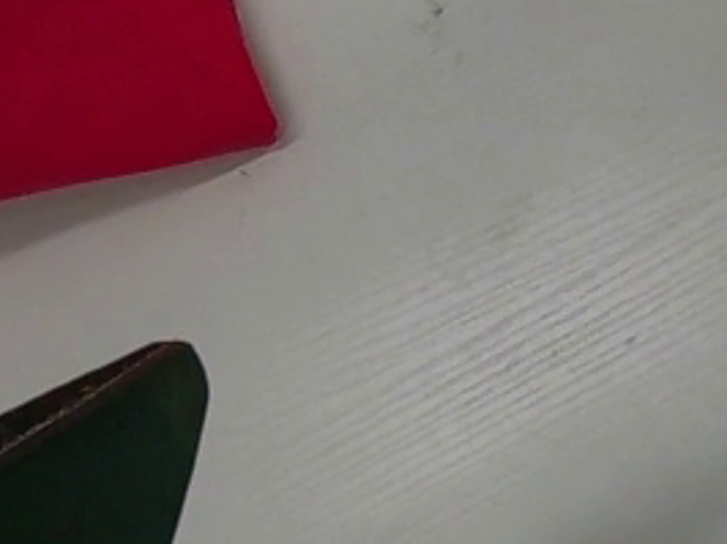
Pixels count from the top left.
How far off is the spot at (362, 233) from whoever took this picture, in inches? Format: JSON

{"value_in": 16}

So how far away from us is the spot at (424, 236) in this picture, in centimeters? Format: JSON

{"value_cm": 39}

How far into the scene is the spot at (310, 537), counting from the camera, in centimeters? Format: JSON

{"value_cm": 39}

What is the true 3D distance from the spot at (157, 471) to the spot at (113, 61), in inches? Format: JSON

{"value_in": 10}

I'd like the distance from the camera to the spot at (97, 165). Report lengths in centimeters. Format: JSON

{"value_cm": 38}

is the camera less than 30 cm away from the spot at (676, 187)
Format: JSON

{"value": false}

